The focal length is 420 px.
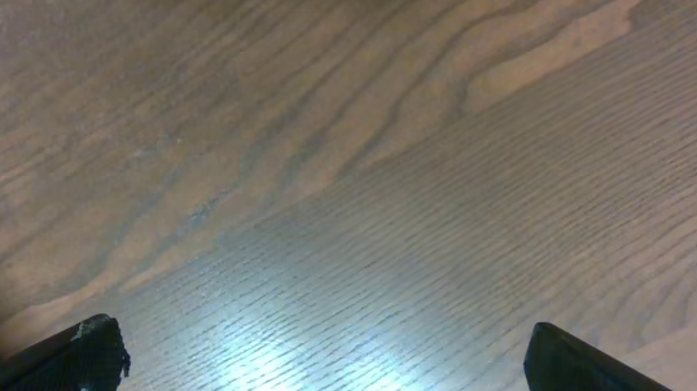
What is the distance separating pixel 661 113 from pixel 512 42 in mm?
97

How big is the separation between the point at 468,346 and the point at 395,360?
4.5cm

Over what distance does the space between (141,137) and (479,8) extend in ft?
0.646

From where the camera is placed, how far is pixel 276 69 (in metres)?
0.226

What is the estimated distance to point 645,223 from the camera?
0.857 ft

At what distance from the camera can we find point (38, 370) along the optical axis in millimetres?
67

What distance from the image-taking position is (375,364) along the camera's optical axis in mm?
258

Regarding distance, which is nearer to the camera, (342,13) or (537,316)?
(342,13)

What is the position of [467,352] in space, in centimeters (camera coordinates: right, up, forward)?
(7.3, -9.7, 26.3)

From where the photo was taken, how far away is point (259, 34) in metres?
0.222

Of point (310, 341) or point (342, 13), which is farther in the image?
point (310, 341)

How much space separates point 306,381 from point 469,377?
0.102m

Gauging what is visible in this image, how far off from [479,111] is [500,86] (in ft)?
0.059

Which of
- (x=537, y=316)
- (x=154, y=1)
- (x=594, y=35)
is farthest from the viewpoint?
(x=537, y=316)

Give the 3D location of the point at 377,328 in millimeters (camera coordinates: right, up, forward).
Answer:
(17, -80, 255)

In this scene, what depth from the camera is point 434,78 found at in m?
0.235

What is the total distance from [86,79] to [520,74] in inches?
9.33

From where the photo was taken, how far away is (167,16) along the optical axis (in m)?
0.216

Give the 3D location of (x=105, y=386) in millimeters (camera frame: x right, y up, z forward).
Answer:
(-52, -41, 85)

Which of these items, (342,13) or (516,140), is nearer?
(342,13)

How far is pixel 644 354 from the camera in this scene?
0.903 ft

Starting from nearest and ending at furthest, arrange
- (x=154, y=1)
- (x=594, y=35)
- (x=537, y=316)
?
(x=154, y=1)
(x=594, y=35)
(x=537, y=316)

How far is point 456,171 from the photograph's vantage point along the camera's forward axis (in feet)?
0.802
